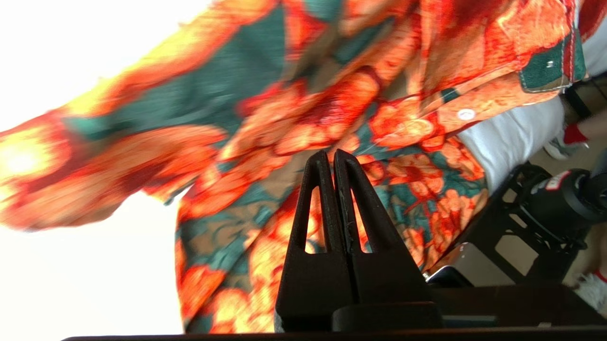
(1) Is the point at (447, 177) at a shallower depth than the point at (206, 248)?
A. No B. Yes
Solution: A.
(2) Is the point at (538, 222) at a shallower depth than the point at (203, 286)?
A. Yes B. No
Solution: B.
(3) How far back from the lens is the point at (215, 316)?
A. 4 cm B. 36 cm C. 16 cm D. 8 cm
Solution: B.
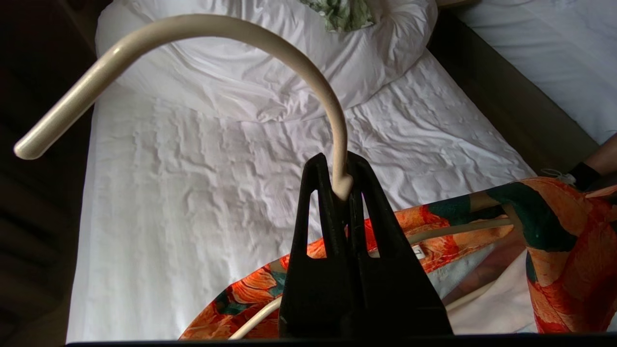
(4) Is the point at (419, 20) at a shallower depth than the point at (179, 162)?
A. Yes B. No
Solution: B.
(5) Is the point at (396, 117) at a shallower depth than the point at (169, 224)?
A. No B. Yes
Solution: A.
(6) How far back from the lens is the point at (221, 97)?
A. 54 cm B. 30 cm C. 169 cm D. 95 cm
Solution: D.
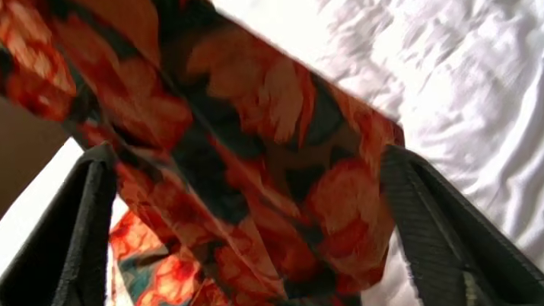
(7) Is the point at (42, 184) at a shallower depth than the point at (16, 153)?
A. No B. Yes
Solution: B.
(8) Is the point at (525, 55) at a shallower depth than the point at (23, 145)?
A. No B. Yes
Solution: B.
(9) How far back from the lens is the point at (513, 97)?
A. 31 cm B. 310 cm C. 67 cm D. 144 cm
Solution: C.
